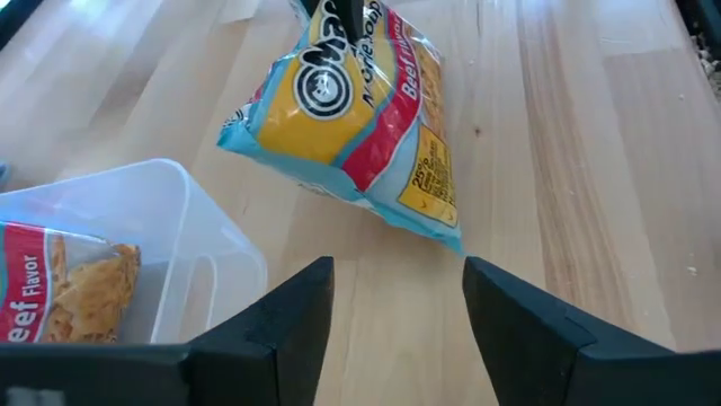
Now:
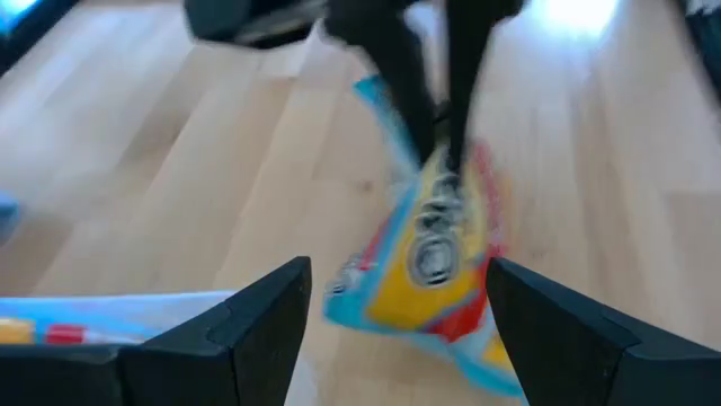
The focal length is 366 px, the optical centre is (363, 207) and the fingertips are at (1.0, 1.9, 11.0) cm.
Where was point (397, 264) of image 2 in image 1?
[283, 87]
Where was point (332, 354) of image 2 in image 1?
[285, 236]
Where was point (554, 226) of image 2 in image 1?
[494, 107]
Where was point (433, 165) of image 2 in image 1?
[320, 6]
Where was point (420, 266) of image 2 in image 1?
[311, 95]
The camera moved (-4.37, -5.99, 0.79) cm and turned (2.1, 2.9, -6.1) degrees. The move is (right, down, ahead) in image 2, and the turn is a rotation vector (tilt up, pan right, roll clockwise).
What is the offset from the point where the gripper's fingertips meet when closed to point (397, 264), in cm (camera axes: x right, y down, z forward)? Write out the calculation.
Match in image 1: (283, 87)
Lens distortion: small
Without the rotation = (283, 87) rotated by (-2.1, -2.9, 6.1) degrees = (277, 92)
Shift in y = 92 - 264 = -172 px
Pixels from centre = 92 - 207 = -115 px
Depth = (focal length * move down - pixels from centre * move ahead) / shift = (366 * (-5.99) - (-115) * 0.79) / (-172) = (-2192.34 - (-90.85)) / (-172) = -2101.49 / (-172) = 12.2 cm
Right of the camera = (x - centre x) * depth / focal length = (397 - 363) * 12.2 / 366 = 1.1 cm
Down from the camera = (y - centre y) * depth / focal length = (264 - 207) * 12.2 / 366 = 1.9 cm
From the fingertips = (right, down, depth) - fingertips = (1.1, 1.9, 12.2) - (1.0, 1.9, 11.0) = (0.1, 0.0, 1.2) cm
If I closed now, would that point be between the fingertips? maybe
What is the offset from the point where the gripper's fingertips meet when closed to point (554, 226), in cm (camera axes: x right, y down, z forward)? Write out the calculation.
Match in image 1: (494, 107)
Lens distortion: small
Without the rotation = (494, 107) rotated by (-2.1, -2.9, 6.1) degrees = (481, 136)
Shift in y = 136 - 226 = -90 px
Pixels from centre = 136 - 207 = -71 px
Depth = (focal length * move down - pixels from centre * move ahead) / shift = (366 * (-5.99) - (-71) * 0.79) / (-90) = (-2192.34 - (-56.09)) / (-90) = -2136.25 / (-90) = 23.7 cm
Right of the camera = (x - centre x) * depth / focal length = (554 - 363) * 23.7 / 366 = 12.4 cm
Down from the camera = (y - centre y) * depth / focal length = (226 - 207) * 23.7 / 366 = 1.2 cm
From the fingertips = (right, down, depth) - fingertips = (12.4, 1.2, 23.7) - (1.0, 1.9, 11.0) = (11.4, -0.7, 12.7) cm
If I closed now, would that point be between the fingertips? no
